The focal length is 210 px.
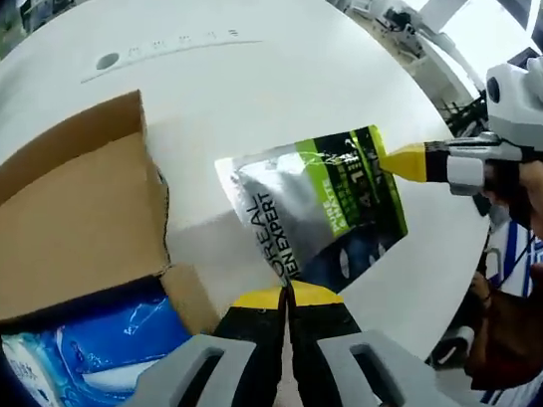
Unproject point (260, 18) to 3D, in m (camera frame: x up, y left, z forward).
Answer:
(0.369, 0.028, 0.301)

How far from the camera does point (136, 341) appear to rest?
83 millimetres

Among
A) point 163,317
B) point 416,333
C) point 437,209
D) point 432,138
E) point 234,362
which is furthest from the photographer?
point 432,138

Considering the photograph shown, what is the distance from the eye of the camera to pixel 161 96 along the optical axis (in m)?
0.194

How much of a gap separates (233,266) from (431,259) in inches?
10.58

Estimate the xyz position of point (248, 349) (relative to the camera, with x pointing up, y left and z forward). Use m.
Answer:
(-0.048, 0.008, 0.057)

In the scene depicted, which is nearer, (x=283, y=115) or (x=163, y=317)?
(x=163, y=317)

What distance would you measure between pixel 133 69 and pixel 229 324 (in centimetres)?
30.6

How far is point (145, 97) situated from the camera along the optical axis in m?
0.188

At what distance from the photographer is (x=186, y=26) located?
0.798ft

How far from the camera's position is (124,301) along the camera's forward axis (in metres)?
0.093

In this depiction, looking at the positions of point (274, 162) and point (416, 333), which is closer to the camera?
point (274, 162)

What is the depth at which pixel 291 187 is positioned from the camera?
0.459 feet

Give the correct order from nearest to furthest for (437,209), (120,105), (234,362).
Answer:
1. (234,362)
2. (120,105)
3. (437,209)

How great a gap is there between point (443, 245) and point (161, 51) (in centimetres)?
52.0

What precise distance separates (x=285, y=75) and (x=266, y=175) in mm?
200

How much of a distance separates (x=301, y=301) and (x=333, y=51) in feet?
1.394

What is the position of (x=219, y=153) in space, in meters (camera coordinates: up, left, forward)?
(0.047, 0.049, 0.193)

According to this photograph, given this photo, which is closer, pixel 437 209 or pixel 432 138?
pixel 437 209

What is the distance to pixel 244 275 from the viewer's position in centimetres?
16.7

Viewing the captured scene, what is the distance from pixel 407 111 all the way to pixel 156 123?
0.422 metres

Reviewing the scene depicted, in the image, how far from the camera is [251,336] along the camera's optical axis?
0.211 feet

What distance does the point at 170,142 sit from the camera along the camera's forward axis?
0.182 meters
